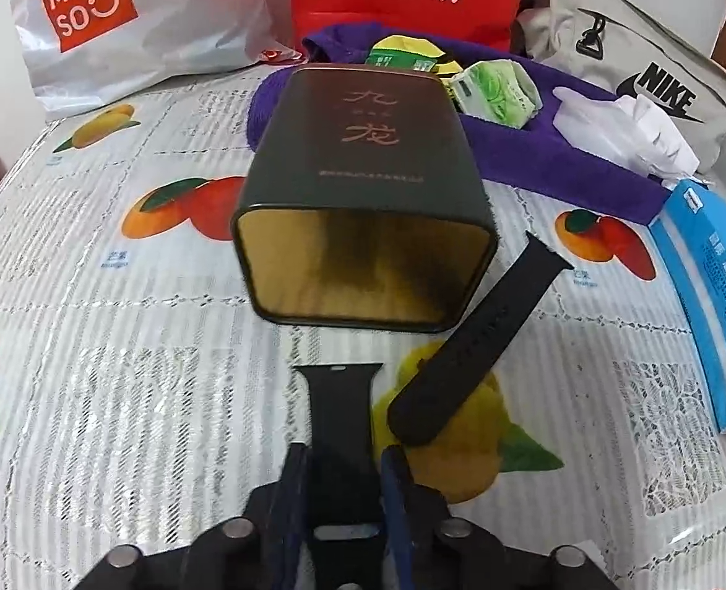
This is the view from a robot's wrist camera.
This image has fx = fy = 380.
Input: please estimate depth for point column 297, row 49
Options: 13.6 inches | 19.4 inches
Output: 13.6 inches
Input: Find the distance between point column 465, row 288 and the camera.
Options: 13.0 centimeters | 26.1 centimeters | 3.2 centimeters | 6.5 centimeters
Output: 13.0 centimeters
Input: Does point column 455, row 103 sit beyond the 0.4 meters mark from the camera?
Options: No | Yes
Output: No
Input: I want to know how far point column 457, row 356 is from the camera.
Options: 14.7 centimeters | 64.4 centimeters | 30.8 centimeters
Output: 14.7 centimeters
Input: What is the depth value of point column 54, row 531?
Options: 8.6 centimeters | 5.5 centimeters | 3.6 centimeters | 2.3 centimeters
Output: 8.6 centimeters
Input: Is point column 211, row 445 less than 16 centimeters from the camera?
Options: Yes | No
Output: Yes
